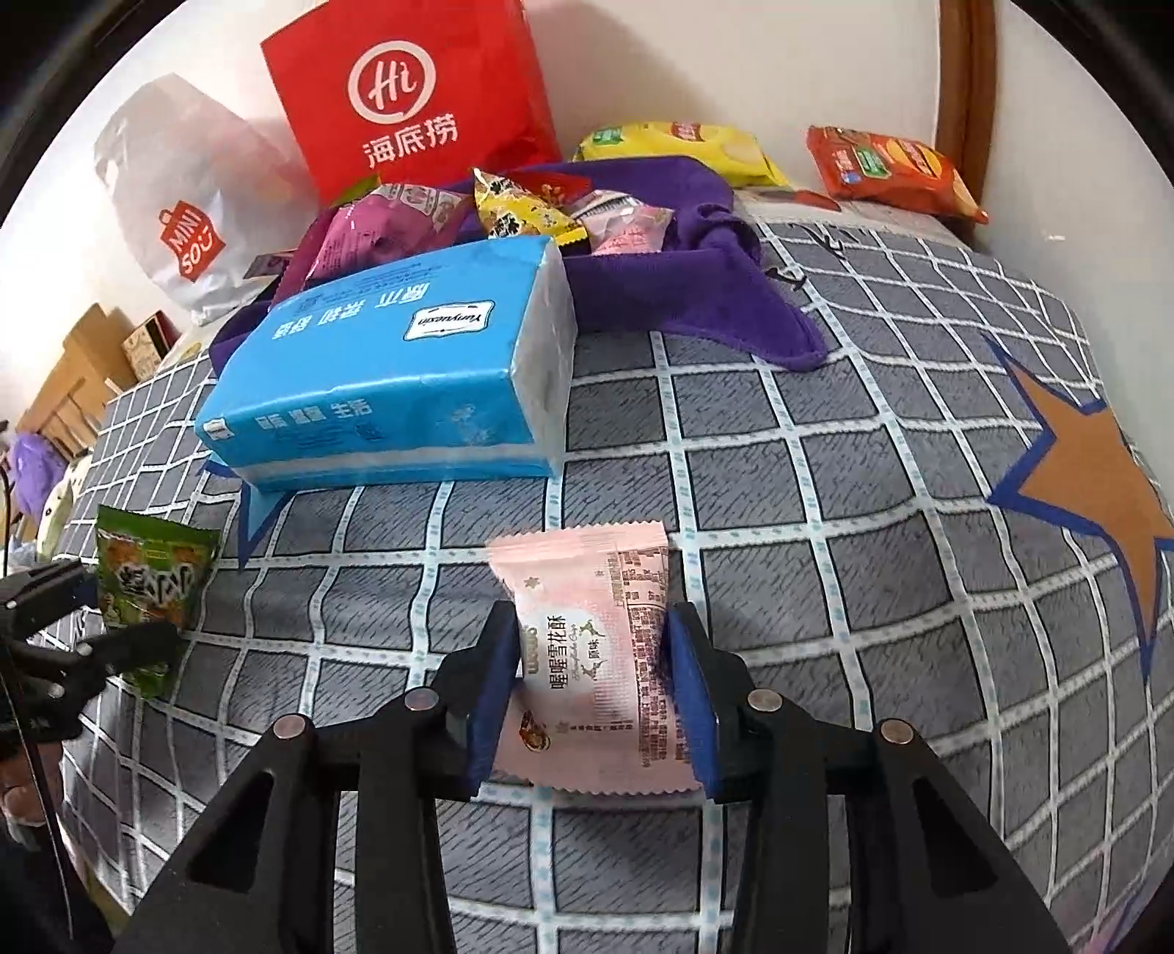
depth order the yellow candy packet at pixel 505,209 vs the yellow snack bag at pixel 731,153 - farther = the yellow snack bag
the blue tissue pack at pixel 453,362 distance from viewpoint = 115 millimetres
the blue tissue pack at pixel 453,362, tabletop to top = 61 millimetres
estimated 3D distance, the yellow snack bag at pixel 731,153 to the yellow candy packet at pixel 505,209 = 231 millimetres
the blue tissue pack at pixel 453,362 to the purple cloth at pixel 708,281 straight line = 114 millimetres
